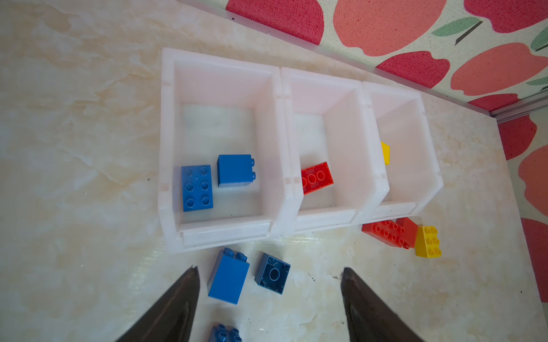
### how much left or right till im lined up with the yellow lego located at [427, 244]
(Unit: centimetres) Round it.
Right 26 cm

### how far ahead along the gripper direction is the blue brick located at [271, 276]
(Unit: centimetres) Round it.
9 cm

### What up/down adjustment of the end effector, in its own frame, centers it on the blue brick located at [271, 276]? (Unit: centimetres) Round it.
Down 12 cm

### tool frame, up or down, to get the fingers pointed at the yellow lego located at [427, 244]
Down

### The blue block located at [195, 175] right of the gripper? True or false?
False

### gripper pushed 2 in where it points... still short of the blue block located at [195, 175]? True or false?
True

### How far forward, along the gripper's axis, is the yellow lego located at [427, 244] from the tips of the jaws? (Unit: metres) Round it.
0.17 m

